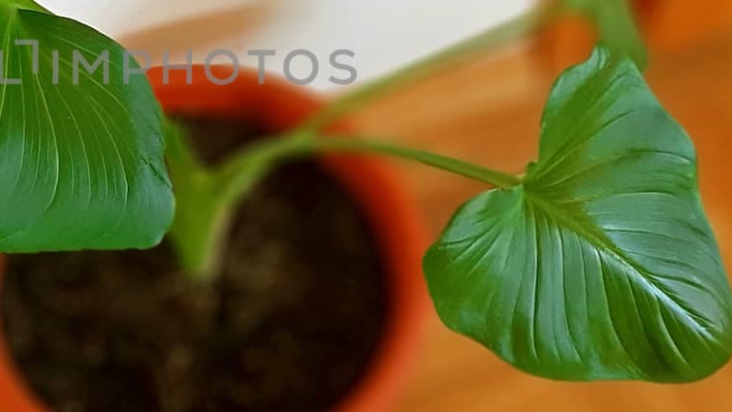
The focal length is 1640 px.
To fit around the green stem at (305, 139), the fingers should spread 0.016 m.
Of the green stem at (305, 139) and the potted plant at (33, 128), the shallower in depth is the potted plant.
